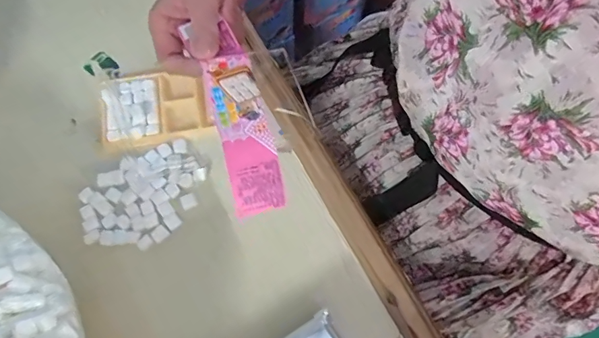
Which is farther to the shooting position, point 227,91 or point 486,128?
point 227,91

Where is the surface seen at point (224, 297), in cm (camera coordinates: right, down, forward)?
(-6.7, 11.4, 36.9)

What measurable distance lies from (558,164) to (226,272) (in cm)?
27.4

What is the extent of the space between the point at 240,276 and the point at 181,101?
0.176m

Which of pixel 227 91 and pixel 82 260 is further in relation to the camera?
pixel 82 260

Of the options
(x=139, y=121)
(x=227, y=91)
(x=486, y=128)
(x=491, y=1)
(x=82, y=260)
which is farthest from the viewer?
(x=139, y=121)

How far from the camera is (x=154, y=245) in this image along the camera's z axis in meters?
0.362

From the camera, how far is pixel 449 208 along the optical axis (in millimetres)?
368

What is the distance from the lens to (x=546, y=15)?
0.602 ft

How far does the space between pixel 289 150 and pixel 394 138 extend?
0.101 m

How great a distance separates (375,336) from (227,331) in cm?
12.8

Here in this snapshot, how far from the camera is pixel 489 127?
23.2 centimetres

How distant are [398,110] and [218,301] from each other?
240 mm

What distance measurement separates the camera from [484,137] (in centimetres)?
23.8

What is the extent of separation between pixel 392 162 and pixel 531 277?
156 mm

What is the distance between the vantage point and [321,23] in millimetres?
873

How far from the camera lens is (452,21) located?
0.754 feet

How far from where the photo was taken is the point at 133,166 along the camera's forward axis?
0.378m

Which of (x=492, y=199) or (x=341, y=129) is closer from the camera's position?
(x=492, y=199)

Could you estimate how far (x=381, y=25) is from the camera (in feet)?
1.463

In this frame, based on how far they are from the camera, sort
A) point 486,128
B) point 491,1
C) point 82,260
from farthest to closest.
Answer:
point 82,260, point 486,128, point 491,1

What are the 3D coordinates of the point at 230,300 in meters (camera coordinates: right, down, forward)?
(-0.062, 0.117, 0.369)

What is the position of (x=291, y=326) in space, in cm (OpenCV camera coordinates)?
(-0.8, 13.8, 36.8)
